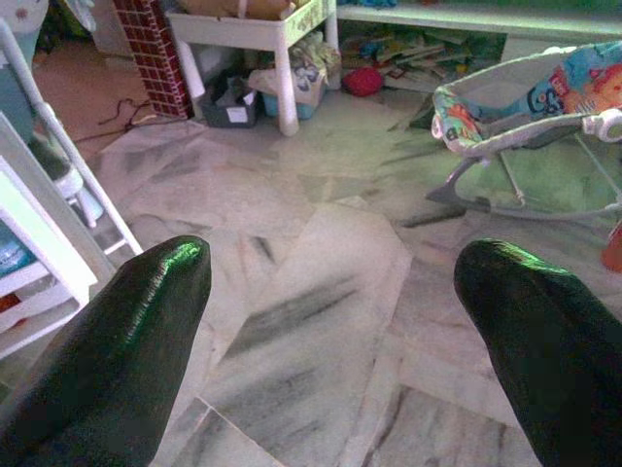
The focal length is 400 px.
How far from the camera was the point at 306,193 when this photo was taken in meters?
1.226

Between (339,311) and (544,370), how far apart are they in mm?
869

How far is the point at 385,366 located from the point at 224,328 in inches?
14.71

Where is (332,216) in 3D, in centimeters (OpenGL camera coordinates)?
(4.9, 5.1, -114.2)

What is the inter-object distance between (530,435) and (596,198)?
128.2 centimetres

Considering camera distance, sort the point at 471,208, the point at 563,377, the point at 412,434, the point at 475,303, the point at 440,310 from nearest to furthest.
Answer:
the point at 563,377
the point at 475,303
the point at 412,434
the point at 440,310
the point at 471,208

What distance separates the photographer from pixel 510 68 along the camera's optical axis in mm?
1182

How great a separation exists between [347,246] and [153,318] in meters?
0.998

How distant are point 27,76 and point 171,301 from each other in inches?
30.87

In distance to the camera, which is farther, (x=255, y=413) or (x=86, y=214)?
(x=86, y=214)

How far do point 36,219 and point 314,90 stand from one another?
1.106m

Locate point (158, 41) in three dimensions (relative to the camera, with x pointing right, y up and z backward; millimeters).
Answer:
(-549, 675, -1385)

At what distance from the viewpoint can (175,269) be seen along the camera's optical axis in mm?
79

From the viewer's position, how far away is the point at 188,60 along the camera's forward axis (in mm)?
1462

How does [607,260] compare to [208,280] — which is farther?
[607,260]

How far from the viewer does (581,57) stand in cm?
113.5

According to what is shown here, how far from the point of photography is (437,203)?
1141 millimetres

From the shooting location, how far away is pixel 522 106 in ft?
3.860

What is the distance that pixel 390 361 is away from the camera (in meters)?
0.840

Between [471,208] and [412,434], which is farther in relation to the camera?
[471,208]

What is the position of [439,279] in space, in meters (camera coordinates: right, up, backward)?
(0.298, -0.109, -0.961)

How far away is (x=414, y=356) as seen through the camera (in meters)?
0.843

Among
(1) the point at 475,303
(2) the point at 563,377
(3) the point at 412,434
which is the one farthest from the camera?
(3) the point at 412,434
